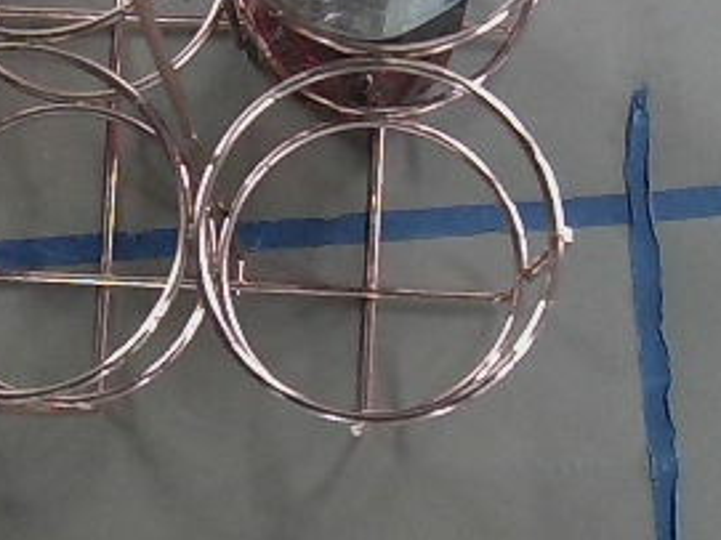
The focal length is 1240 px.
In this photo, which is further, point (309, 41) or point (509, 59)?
point (509, 59)

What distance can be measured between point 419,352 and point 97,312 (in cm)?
10.6

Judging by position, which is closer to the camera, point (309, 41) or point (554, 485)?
point (309, 41)

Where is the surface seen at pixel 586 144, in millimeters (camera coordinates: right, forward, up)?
(73, 411, 40)

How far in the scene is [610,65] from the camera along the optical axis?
1.359ft

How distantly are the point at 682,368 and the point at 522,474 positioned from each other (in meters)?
0.061

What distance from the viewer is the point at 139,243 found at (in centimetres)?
40.7

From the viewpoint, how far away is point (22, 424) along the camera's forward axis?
15.69 inches

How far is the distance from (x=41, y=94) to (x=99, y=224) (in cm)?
4.6

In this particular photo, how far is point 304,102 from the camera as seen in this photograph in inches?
16.13

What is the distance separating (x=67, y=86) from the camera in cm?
41.2

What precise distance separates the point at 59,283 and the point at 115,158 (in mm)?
45

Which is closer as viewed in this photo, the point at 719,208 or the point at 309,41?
the point at 309,41

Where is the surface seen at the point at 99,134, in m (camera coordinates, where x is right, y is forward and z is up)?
(-0.087, 0.412, 0.045)

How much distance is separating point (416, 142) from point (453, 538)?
129 millimetres

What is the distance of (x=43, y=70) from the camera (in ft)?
1.356

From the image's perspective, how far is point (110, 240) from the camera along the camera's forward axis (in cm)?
40.5

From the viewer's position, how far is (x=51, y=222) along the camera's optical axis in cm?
40.7

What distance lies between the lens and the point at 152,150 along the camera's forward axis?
0.411m

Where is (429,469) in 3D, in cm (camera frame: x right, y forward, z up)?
(2.2, 39.7, -6.4)

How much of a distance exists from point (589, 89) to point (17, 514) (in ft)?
0.763
